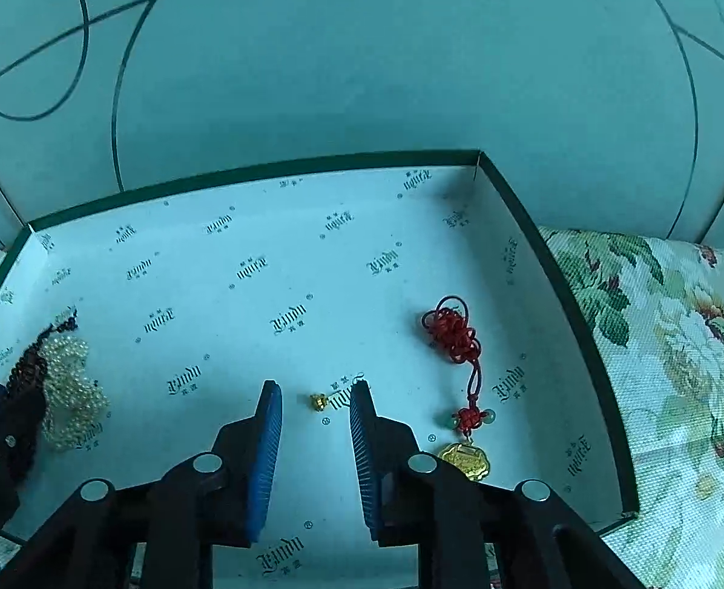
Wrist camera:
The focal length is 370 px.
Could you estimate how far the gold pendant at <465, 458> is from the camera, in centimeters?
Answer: It's about 13 centimeters away.
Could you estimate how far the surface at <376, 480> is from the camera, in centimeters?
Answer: It's about 8 centimeters away.
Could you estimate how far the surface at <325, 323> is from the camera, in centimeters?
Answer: It's about 18 centimeters away.
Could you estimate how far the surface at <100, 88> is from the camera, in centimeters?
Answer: It's about 18 centimeters away.
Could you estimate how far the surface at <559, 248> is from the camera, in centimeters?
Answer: It's about 21 centimeters away.
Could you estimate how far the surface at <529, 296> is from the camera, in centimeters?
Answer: It's about 17 centimeters away.
